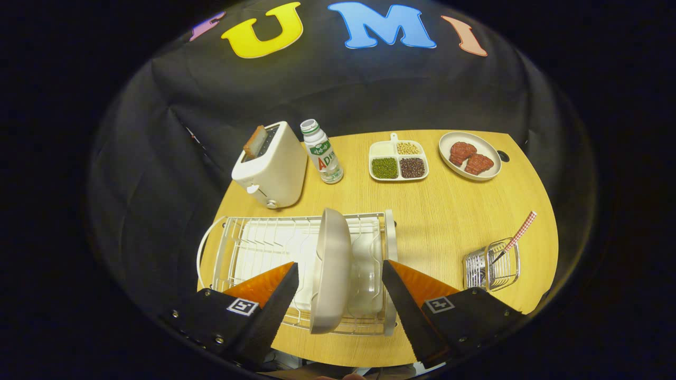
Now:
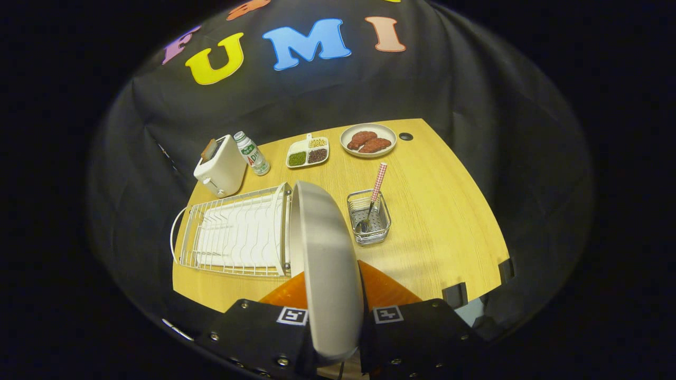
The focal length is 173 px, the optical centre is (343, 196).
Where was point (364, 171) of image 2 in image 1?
[473, 199]
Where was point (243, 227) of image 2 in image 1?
[308, 261]
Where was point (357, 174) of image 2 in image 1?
[465, 202]
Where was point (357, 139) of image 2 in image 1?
[458, 151]
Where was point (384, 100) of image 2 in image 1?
[468, 104]
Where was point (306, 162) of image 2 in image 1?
[400, 176]
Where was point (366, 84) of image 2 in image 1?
[453, 83]
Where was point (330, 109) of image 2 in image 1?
[412, 105]
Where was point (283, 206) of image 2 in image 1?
[394, 254]
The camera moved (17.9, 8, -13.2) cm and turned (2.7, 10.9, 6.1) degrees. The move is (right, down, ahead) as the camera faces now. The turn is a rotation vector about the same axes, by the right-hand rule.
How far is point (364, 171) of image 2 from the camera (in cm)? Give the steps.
Match in image 1: (473, 199)
Lens distortion: too large to triangulate
Depth by eye ≈ 52.0 cm
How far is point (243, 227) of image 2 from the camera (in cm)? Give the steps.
Match in image 1: (308, 261)
Lens distortion: too large to triangulate
Depth by eye ≈ 44.8 cm
